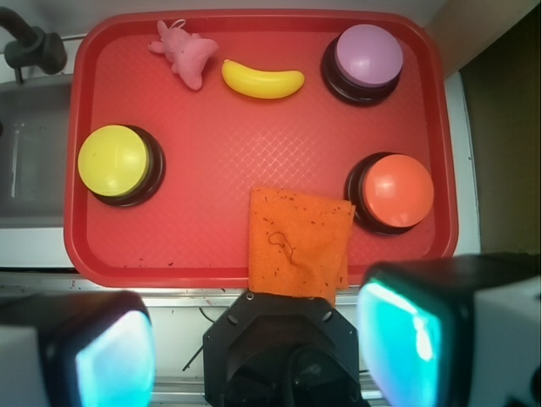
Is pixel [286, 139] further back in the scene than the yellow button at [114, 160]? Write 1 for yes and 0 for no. 1
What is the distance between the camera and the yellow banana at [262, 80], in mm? 287 mm
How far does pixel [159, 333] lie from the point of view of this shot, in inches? 11.3 in
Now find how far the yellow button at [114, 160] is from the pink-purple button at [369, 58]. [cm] 27.0 cm
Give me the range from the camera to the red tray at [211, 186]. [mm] 296 mm
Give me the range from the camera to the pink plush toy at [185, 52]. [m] 0.285 m
